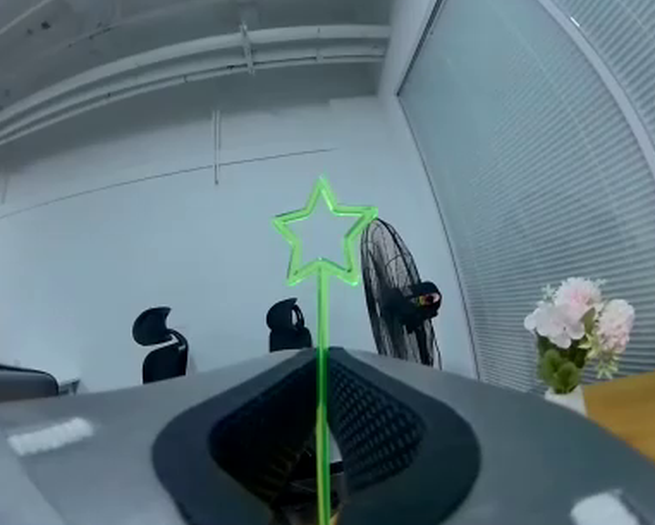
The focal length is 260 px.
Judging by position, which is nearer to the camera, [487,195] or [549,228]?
[549,228]

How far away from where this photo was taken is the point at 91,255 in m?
1.52

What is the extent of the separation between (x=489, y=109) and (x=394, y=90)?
2.920 ft

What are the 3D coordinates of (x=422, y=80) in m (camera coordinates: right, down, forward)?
(0.572, -1.057, 1.254)

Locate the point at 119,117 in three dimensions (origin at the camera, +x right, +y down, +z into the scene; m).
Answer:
(-1.849, -1.205, 1.686)

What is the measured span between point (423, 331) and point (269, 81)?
2163 millimetres

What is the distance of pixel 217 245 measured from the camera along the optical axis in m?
1.61

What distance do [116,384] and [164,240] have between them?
1064mm

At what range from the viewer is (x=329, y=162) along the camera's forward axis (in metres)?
1.74

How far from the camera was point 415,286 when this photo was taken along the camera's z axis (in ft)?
3.55

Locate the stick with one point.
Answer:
[324, 298]

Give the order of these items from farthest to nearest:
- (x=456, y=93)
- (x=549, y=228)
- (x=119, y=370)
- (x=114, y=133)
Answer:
(x=114, y=133) → (x=119, y=370) → (x=456, y=93) → (x=549, y=228)

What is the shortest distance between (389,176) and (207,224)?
51.30 inches

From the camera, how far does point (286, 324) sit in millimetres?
1275

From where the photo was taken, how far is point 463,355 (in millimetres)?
1399

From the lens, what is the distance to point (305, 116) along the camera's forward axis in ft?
5.91

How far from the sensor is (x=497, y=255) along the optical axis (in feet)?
3.52

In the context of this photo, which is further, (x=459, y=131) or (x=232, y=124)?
(x=232, y=124)
